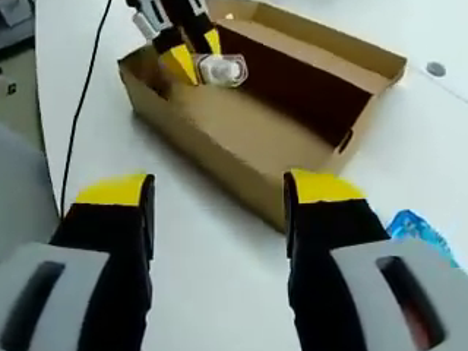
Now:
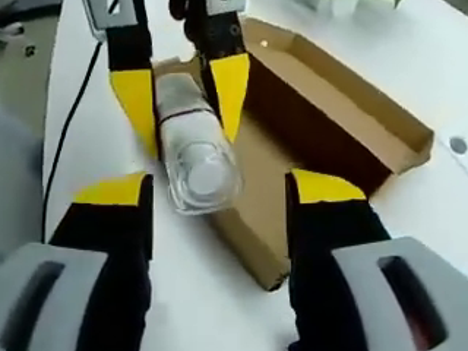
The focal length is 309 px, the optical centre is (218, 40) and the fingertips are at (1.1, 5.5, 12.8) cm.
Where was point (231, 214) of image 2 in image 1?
[235, 164]
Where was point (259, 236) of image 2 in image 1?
[266, 176]
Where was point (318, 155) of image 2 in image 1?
[302, 101]
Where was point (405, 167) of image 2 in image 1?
[384, 88]
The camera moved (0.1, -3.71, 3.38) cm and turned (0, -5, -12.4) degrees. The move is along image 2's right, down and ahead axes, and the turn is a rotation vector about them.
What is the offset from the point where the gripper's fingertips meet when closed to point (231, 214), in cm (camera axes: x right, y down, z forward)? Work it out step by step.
Match in image 1: (235, 164)
Lens distortion: too large to triangulate
Estimated depth: about 24.8 cm
Right of the camera: about 1.2 cm
Down from the camera: about 15.8 cm
Offset = (right, down, depth) - fingertips = (1.2, 15.8, 24.8) - (1.1, 5.5, 12.8) = (0.1, 10.3, 12.0) cm
Between the fingers? no
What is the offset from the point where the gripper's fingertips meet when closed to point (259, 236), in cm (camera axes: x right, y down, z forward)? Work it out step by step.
Match in image 1: (266, 176)
Lens distortion: too large to triangulate
Estimated depth: about 21.4 cm
Right of the camera: about 3.4 cm
Down from the camera: about 16.0 cm
Offset = (right, down, depth) - fingertips = (3.4, 16.0, 21.4) - (1.1, 5.5, 12.8) = (2.3, 10.5, 8.6) cm
Between the fingers? no
